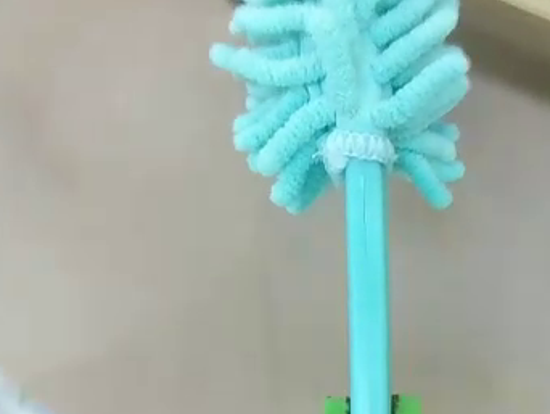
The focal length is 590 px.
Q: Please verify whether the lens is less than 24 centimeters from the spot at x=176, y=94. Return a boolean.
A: False
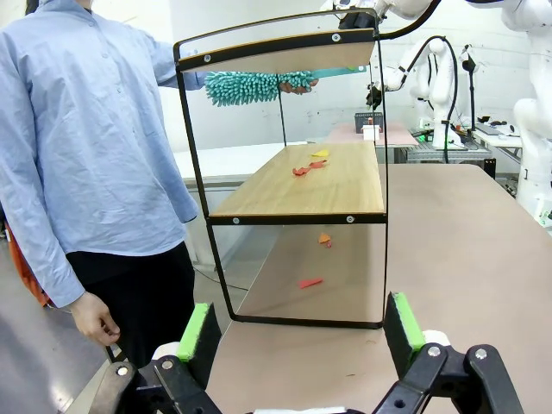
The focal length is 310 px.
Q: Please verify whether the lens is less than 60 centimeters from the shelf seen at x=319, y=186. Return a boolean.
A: True
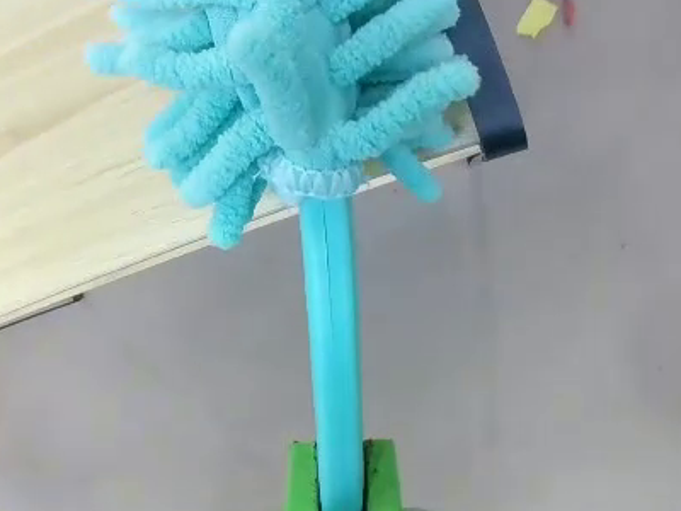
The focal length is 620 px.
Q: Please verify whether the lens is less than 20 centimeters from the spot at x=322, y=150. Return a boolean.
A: True
